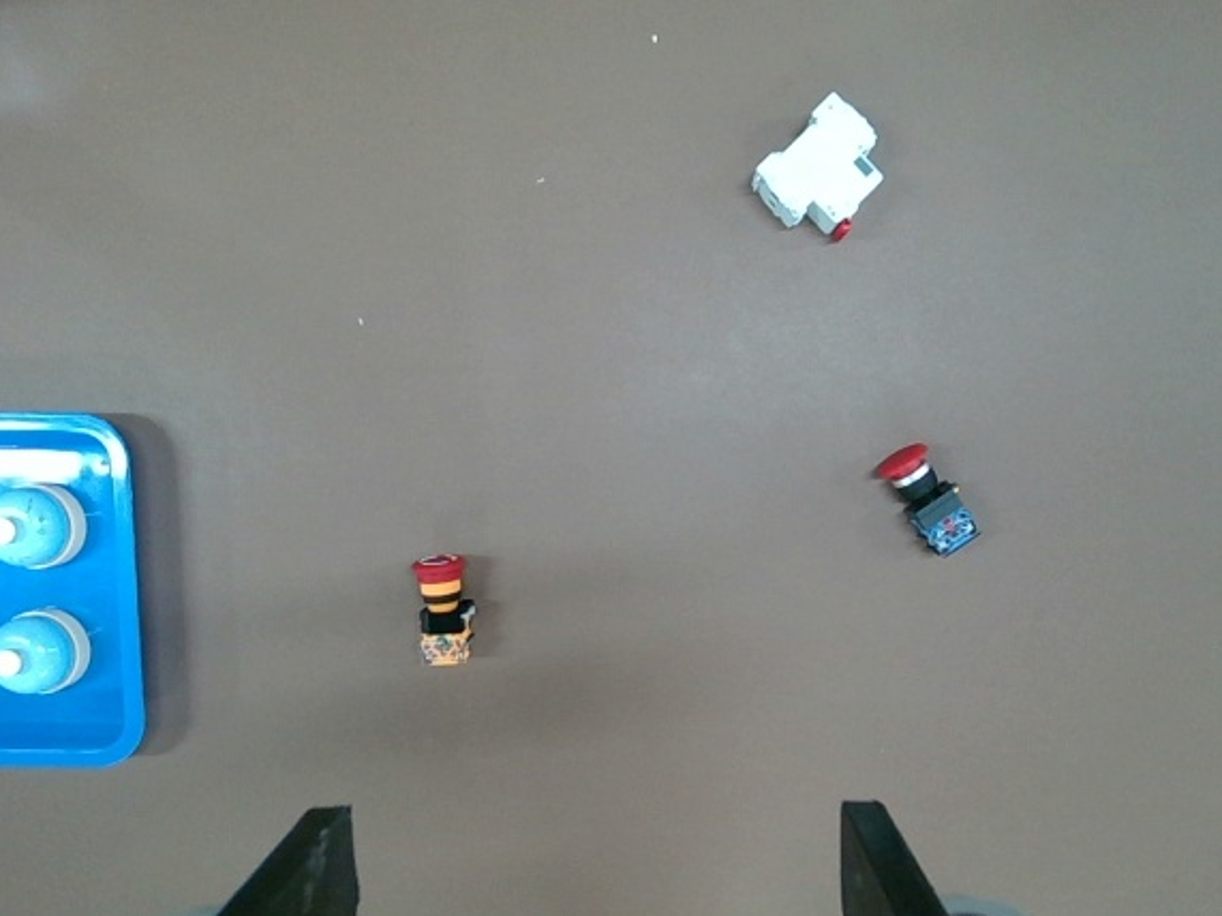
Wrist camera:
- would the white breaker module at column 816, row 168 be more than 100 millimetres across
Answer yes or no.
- no
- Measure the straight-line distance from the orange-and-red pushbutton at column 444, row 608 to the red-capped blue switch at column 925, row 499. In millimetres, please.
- 356 millimetres
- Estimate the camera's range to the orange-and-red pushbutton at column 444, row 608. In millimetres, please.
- 600 millimetres
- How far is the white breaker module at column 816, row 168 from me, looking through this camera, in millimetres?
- 559 millimetres
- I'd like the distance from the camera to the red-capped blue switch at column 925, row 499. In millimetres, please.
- 593 millimetres
